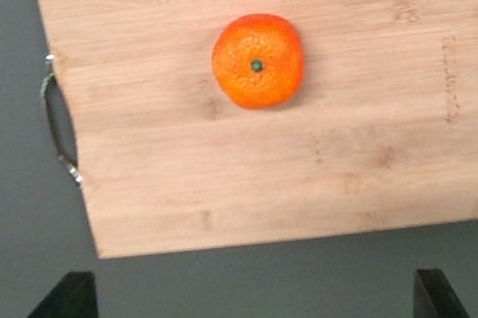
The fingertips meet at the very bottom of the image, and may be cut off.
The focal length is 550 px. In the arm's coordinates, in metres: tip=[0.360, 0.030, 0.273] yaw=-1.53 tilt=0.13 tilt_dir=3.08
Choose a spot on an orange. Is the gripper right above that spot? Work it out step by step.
Orange: pixel (257, 52)
Where the gripper would land: (283, 105)
Error right in the picture ≈ -0.015 m
Error up in the picture ≈ 0.050 m
Picture right, in the arm's axes = (cos(yaw), sin(yaw)) = (cos(-1.53), sin(-1.53)) = (0.041, -0.999)
Picture up, in the arm's axes = (-sin(yaw), cos(yaw)) = (0.999, 0.041)
Move = error right · picture right + error up · picture up = -0.015 · (0.041, -0.999) + 0.050 · (0.999, 0.041) = (0.049, 0.017) m
Goal = tip + move = (0.360, 0.030) + (0.049, 0.017) = (0.409, 0.047) m
Distance to move = √(0.049² + 0.017²) = 0.052 m
Lined up (within 0.02 m)? 0.052 ≥ 0.02, so no
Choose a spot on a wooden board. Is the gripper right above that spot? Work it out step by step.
Wooden board: pixel (379, 143)
Where the gripper would land: (283, 105)
Error right in the picture ≈ 0.076 m
Error up in the picture ≈ -0.033 m
Picture right, in the arm's axes = (cos(yaw), sin(yaw)) = (cos(-1.53), sin(-1.53)) = (0.041, -0.999)
Picture up, in the arm's axes = (-sin(yaw), cos(yaw)) = (0.999, 0.041)
Move = error right · picture right + error up · picture up = 0.076 · (0.041, -0.999) + (-0.033) · (0.999, 0.041) = (-0.030, -0.077) m
Goal = tip + move = (0.360, 0.030) + (-0.030, -0.077) = (0.330, -0.047) m
Distance to move = √((-0.030)² + (-0.077)²) = 0.083 m
Lined up (within 0.02 m)? 0.083 ≥ 0.02, so no
